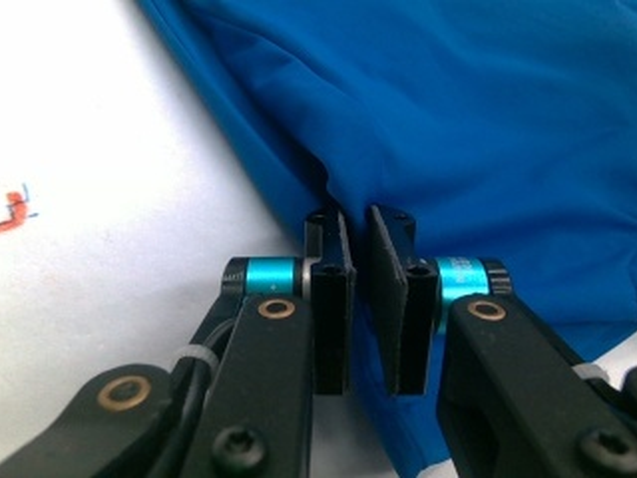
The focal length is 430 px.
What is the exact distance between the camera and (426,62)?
0.171m

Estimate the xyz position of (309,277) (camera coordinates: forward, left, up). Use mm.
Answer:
(84, 2, -7)

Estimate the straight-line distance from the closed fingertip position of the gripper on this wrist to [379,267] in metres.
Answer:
0.017

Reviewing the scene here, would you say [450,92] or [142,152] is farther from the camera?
[450,92]

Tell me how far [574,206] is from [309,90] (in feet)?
0.365

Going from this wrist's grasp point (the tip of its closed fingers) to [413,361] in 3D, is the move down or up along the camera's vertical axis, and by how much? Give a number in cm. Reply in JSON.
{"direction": "down", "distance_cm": 2.2}

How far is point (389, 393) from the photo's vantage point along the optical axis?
87 mm

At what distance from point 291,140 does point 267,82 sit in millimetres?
17

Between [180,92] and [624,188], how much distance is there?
0.177m

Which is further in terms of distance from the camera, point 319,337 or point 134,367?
point 319,337

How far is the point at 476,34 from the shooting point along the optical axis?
0.194 m

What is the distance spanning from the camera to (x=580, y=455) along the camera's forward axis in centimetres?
4.6

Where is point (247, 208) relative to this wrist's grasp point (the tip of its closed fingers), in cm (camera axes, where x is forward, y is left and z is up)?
(0.4, 2.9, 1.0)

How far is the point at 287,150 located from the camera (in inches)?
4.61

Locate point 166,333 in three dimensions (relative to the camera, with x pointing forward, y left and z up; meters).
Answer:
(0.096, 0.034, -0.021)

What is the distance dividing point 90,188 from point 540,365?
10.3cm

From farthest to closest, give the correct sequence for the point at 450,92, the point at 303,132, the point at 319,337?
the point at 450,92
the point at 303,132
the point at 319,337

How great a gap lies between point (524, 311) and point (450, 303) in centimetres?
1.3

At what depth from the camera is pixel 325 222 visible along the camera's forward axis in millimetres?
101

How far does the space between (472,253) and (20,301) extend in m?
0.118

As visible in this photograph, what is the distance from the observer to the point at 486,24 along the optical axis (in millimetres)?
202

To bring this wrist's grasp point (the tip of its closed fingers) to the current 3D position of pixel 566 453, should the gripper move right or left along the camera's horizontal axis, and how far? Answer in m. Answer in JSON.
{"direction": "right", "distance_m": 0.017}

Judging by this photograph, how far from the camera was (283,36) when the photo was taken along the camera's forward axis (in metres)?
0.131

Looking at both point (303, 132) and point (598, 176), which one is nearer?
point (303, 132)

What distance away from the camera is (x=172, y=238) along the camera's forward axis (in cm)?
10.7

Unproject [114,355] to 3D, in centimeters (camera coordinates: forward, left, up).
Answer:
(9.0, 4.3, -2.4)

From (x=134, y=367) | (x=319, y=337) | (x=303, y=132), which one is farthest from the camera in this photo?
(x=303, y=132)
